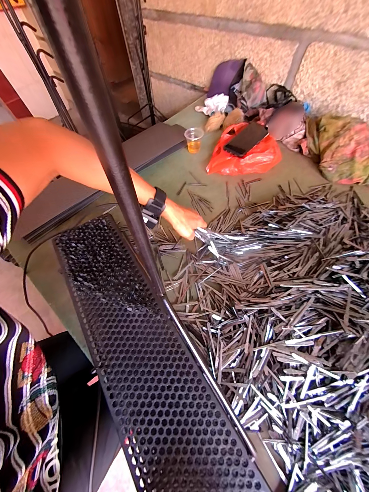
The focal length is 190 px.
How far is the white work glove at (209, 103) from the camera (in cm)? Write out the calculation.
Edges: (194, 109), (228, 101)
Actual size ≈ 14.7 cm
Apparent size = √((228 - 194)² + (109 - 101)²) = 35 px
Depth = focal length · actual size / apparent size = 190 · 14.7 / 35 = 79.8 cm
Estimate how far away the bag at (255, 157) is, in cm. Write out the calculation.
Edges: (210, 158), (282, 158)
Actual size ≈ 24.0 cm
Apparent size = 282 - 210 = 72 px
Depth = focal length · actual size / apparent size = 190 · 24.0 / 72 = 63.3 cm
